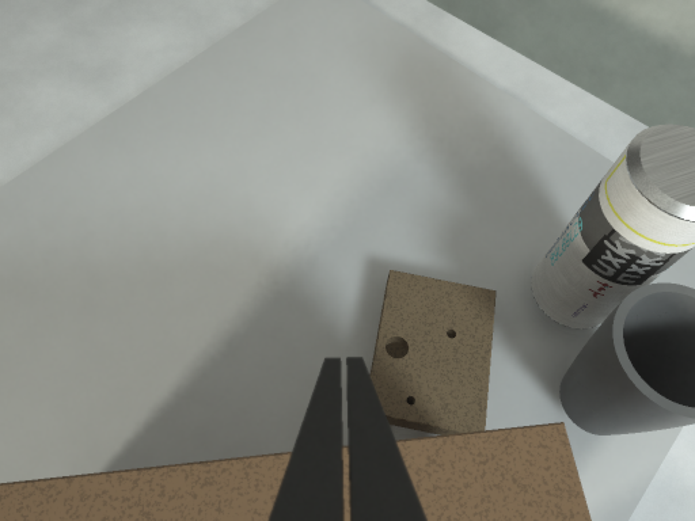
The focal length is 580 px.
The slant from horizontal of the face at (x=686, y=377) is 83°.
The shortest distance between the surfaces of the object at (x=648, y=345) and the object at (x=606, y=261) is 1.0 centimeters.
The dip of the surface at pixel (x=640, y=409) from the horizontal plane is 86°.
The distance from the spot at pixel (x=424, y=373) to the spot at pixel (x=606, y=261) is 11.2 centimeters.
